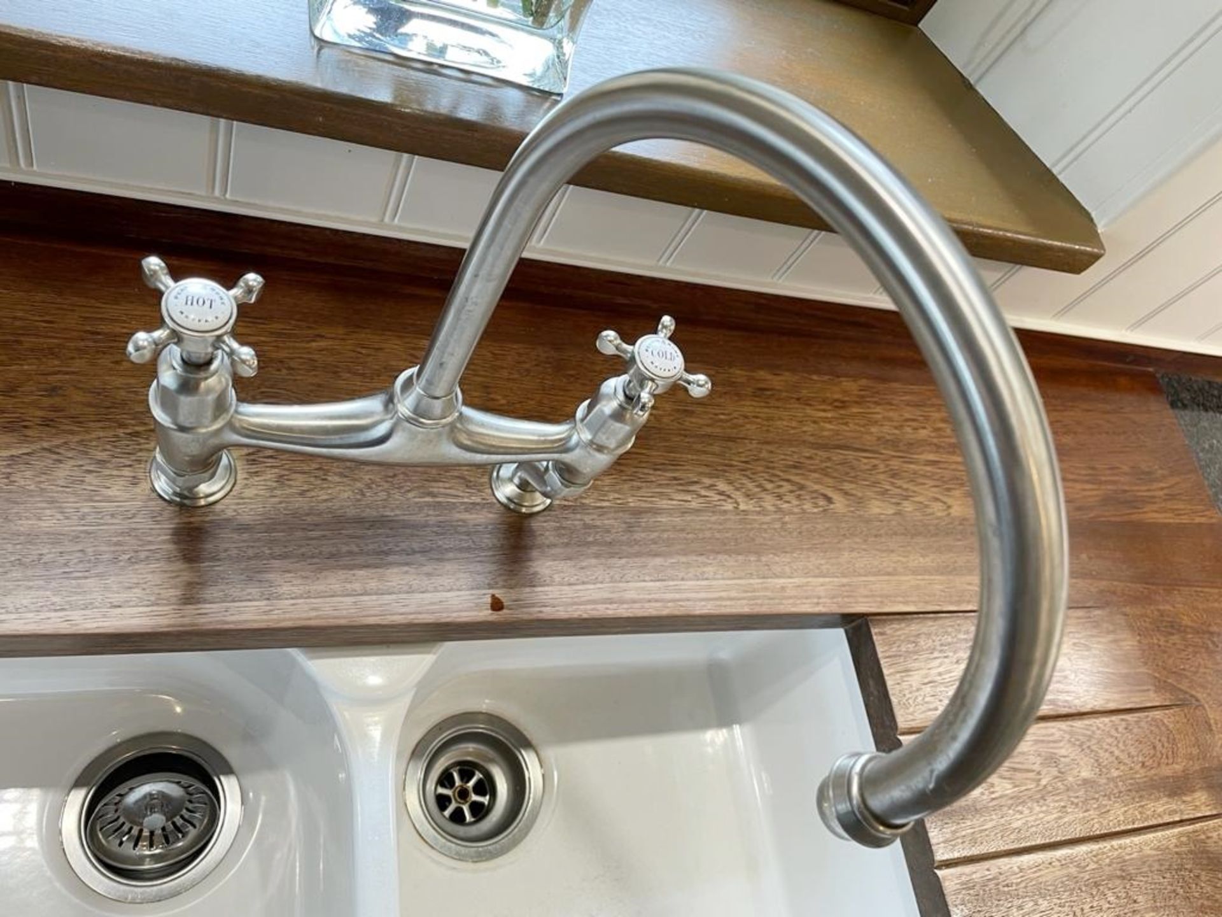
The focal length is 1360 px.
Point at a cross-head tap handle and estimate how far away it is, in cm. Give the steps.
Position in the image: (196, 318)
Endpoints: (161, 311), (253, 350)
Apparent size = sqrt((253 - 161)**2 + (350 - 311)**2) = 100 px
Physical size ~ 4.5 cm
Depth = focal length * physical size / apparent size = 1360 * 4.5 / 100 = 61.2 cm
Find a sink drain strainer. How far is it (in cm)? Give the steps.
Position in the image: (151, 817)
Endpoints: (72, 868), (228, 765)
Apparent size = sqrt((228 - 72)**2 + (868 - 765)**2) = 187 px
Physical size ~ 11.0 cm
Depth = focal length * physical size / apparent size = 1360 * 11.0 / 187 = 80.0 cm
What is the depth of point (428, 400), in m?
0.667
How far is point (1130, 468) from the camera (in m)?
1.031
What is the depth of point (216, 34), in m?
0.724
